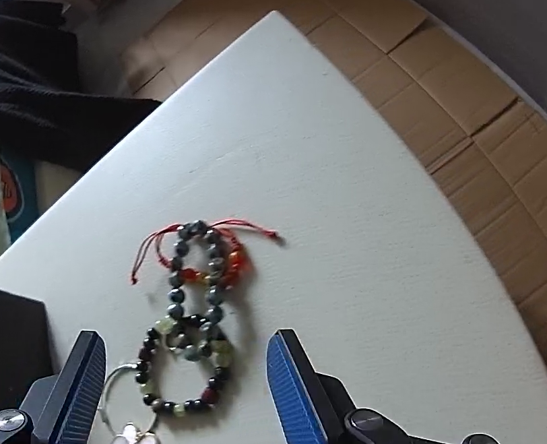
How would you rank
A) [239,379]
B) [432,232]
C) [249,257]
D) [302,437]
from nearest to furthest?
1. [302,437]
2. [432,232]
3. [239,379]
4. [249,257]

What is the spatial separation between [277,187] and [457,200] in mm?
479

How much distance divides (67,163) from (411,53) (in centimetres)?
71.8

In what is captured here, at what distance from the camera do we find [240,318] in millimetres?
218

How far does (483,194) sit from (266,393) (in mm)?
539

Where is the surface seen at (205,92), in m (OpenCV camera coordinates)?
(-0.047, -0.093, 0.287)

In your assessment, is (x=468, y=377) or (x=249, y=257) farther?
(x=249, y=257)

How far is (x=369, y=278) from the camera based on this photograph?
0.193 m

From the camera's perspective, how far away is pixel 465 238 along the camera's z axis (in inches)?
6.91

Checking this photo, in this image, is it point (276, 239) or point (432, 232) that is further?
point (276, 239)

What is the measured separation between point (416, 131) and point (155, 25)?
35.38 inches

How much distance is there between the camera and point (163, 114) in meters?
0.300

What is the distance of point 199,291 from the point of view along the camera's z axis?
0.771 ft

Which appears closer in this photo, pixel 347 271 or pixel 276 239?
pixel 347 271

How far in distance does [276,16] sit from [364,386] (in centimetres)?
24.6

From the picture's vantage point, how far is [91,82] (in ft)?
3.997

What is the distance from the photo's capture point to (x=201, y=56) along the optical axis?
100.4 centimetres

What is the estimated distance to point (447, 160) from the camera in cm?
64.0

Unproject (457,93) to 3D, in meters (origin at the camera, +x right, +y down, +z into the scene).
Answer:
(0.337, -0.223, 0.666)

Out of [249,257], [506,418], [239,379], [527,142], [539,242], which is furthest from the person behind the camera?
[527,142]

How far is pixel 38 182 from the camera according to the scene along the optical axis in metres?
0.681

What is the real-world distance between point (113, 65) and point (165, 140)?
1096mm

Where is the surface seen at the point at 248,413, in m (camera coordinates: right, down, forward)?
(-0.010, 0.097, 0.196)
